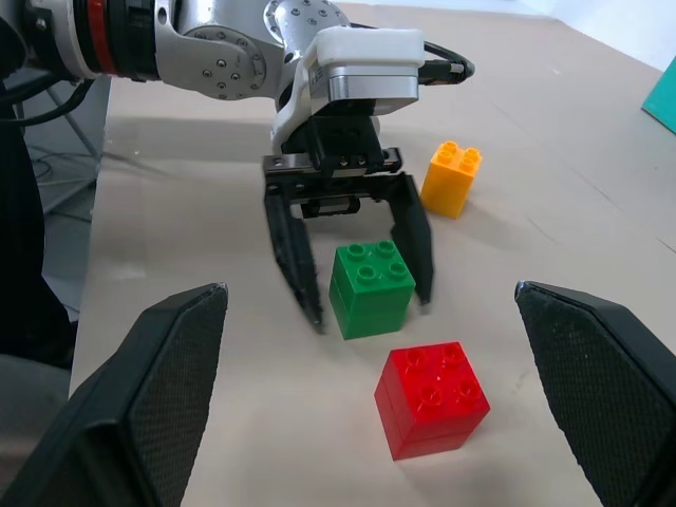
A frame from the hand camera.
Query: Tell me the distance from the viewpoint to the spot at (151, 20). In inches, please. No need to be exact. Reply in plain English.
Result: About 9 inches.
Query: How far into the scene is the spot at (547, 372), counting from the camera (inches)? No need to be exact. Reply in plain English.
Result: Its depth is about 4 inches.
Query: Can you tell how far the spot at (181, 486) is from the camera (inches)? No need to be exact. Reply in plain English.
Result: Approximately 3 inches.
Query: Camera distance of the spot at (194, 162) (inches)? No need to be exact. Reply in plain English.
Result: 12 inches or so.
